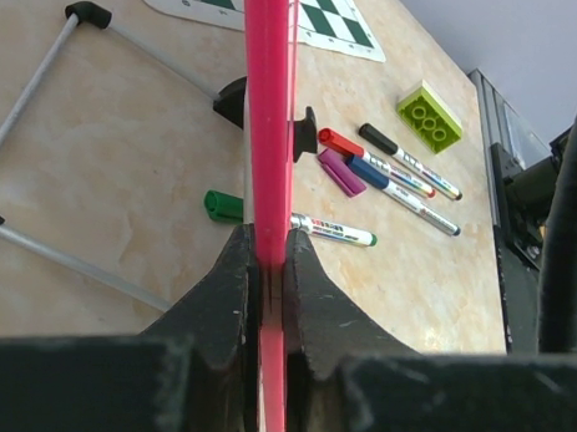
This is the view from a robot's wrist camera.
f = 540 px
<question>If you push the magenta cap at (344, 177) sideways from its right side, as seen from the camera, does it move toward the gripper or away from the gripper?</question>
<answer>toward the gripper</answer>
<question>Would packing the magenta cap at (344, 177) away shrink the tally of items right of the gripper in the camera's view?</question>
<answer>yes</answer>
